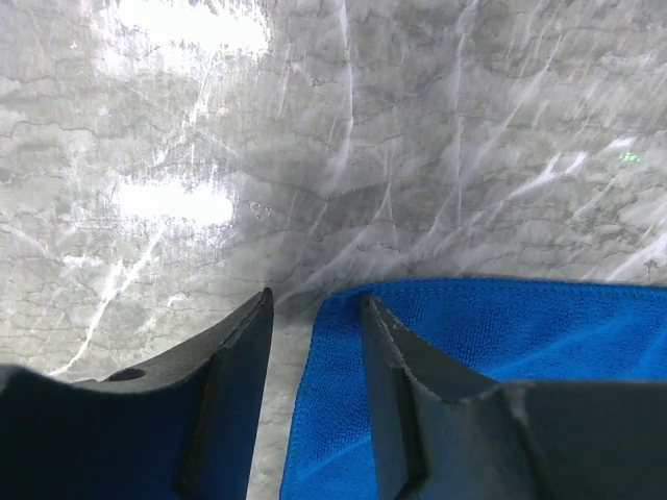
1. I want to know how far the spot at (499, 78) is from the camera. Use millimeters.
121
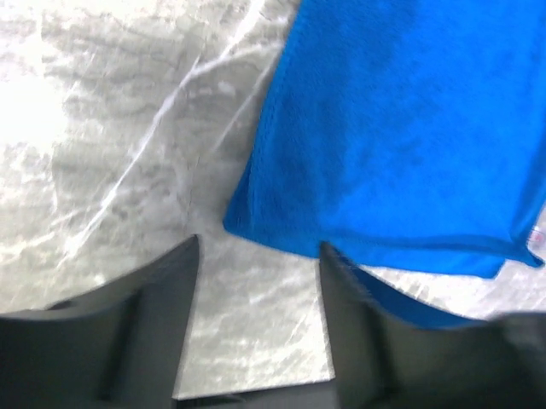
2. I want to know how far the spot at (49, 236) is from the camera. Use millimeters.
155
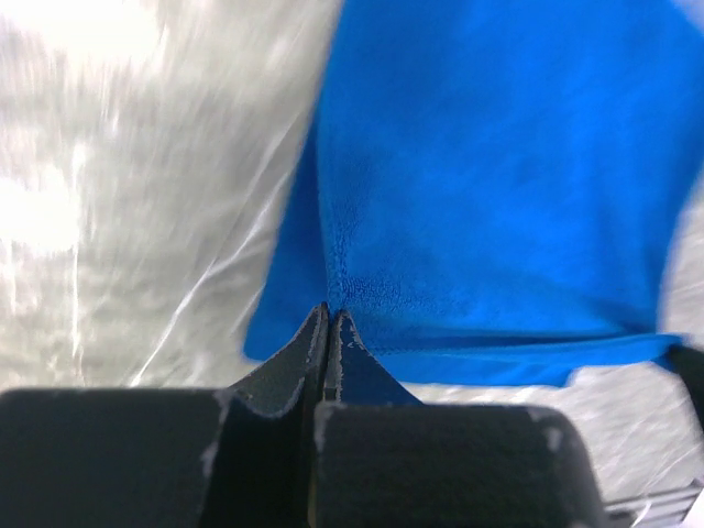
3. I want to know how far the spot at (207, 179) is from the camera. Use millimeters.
198
